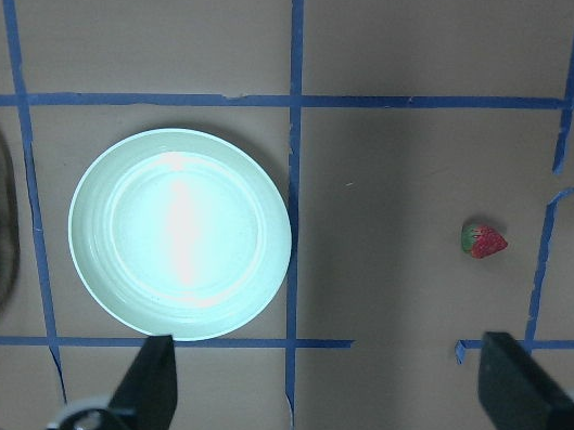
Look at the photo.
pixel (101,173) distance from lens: 44.1cm
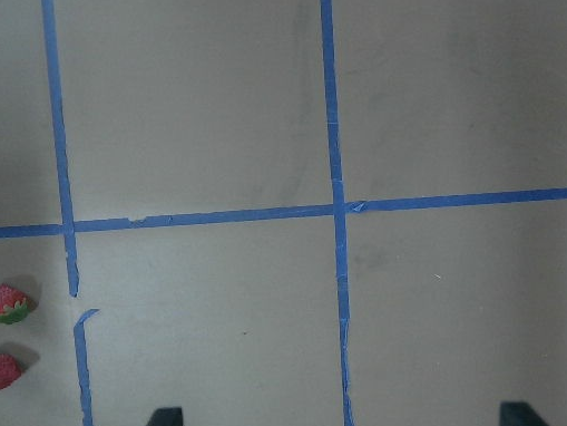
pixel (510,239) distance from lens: 46.6cm
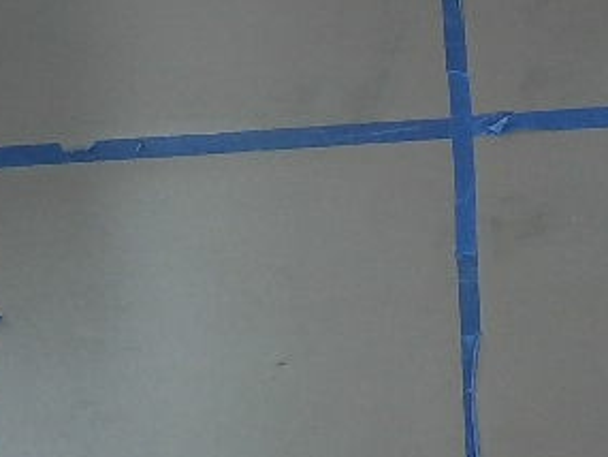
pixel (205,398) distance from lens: 49.0cm
